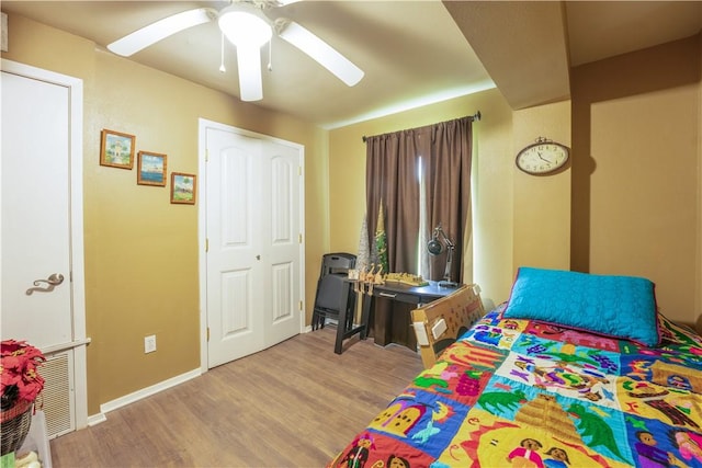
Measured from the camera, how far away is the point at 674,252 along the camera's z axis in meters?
1.85

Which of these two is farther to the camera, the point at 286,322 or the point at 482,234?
the point at 286,322

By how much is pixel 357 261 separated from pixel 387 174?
0.99 metres

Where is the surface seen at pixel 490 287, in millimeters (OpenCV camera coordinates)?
(1206, 463, 2545)

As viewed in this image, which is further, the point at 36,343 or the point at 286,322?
the point at 286,322

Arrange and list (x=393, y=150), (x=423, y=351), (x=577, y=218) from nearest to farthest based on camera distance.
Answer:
1. (x=423, y=351)
2. (x=577, y=218)
3. (x=393, y=150)

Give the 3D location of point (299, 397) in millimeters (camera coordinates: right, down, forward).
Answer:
(-369, 1184, 2139)

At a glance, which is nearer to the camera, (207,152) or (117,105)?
(117,105)

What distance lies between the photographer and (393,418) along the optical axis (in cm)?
88

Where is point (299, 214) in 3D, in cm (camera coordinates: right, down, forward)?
(-57, -22, 332)

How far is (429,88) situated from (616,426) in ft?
8.04

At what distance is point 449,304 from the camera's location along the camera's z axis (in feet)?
5.72

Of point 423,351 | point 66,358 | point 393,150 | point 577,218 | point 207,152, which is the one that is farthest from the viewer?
point 393,150

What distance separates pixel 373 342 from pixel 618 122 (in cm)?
270

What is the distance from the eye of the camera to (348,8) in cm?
154

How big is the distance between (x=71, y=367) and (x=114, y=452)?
0.58 m

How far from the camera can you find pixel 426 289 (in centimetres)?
244

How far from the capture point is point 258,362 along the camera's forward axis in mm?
2689

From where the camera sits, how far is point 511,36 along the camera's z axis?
4.59ft

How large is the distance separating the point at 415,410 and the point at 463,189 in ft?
6.84

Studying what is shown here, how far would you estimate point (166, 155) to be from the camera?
89.5 inches

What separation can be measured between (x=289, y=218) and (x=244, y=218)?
54cm

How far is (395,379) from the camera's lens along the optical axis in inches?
93.3
